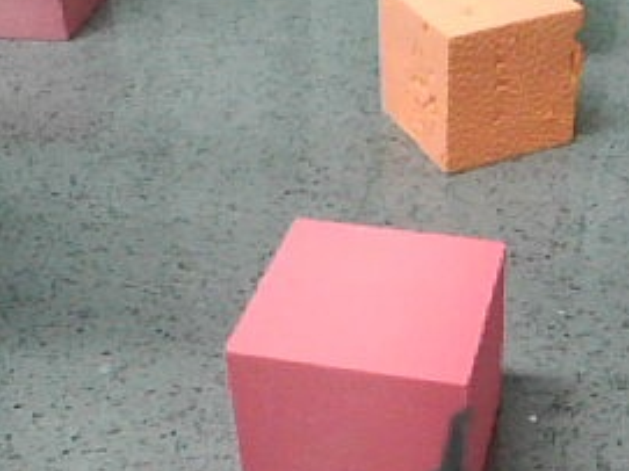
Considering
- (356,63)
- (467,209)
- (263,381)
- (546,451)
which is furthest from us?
(356,63)

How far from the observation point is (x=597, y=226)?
0.420m

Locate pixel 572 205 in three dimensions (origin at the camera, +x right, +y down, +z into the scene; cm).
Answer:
(9.9, -1.2, 43.3)

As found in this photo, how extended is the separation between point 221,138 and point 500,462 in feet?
0.715

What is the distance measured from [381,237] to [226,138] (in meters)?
0.186

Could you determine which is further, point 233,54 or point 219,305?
point 233,54

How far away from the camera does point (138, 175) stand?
47.0cm

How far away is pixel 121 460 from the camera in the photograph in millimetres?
338

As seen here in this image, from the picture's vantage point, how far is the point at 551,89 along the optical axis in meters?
0.452

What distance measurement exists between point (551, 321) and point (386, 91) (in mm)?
154

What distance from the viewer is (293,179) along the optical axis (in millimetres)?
461

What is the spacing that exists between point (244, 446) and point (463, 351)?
6.6 cm

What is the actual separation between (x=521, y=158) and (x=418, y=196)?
50mm

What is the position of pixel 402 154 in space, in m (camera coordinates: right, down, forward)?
(0.036, -0.034, 0.471)

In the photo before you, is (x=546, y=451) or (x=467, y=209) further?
(x=467, y=209)

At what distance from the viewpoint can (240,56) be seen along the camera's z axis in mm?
556

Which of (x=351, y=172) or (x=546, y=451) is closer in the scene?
(x=546, y=451)

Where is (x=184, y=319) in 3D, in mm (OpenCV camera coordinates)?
(-44, 28, 391)

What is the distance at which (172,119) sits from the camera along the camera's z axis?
0.507 metres

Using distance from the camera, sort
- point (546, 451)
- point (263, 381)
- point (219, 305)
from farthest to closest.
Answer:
1. point (219, 305)
2. point (546, 451)
3. point (263, 381)

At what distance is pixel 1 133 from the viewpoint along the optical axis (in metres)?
0.506

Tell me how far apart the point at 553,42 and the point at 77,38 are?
0.836 ft

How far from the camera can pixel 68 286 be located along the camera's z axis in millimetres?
410
